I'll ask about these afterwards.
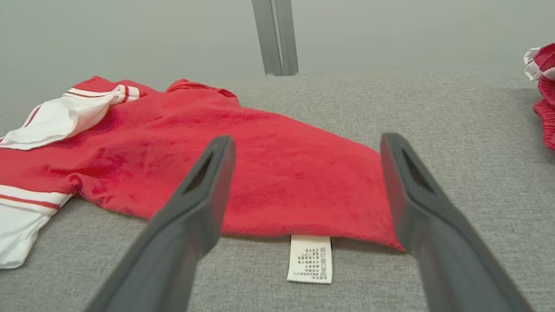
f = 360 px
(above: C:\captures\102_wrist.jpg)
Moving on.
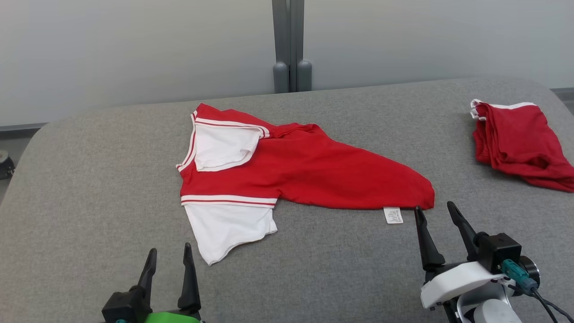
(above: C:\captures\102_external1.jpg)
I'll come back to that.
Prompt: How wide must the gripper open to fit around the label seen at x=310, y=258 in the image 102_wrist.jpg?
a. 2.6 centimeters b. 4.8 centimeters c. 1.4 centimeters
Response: a

